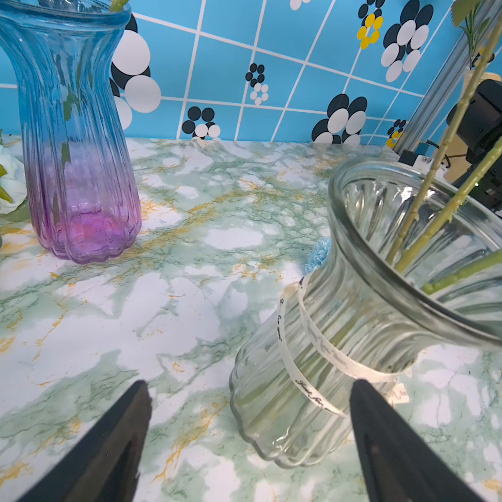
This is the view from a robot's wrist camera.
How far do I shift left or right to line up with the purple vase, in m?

0.117 meters left

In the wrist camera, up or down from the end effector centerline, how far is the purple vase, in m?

0.112 meters up

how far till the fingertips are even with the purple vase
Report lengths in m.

about 0.145 meters

